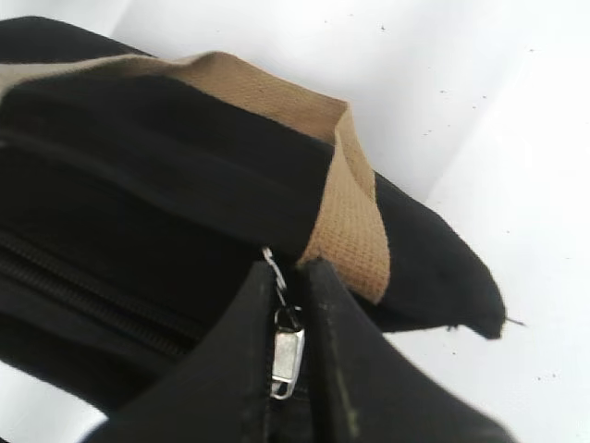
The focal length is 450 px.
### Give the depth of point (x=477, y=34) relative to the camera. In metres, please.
0.281 m

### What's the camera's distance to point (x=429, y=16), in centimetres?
28.2 cm

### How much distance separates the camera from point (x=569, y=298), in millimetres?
311 mm

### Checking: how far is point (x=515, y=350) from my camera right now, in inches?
12.5 in

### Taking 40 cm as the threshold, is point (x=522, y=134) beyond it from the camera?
no

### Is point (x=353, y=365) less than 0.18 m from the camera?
yes

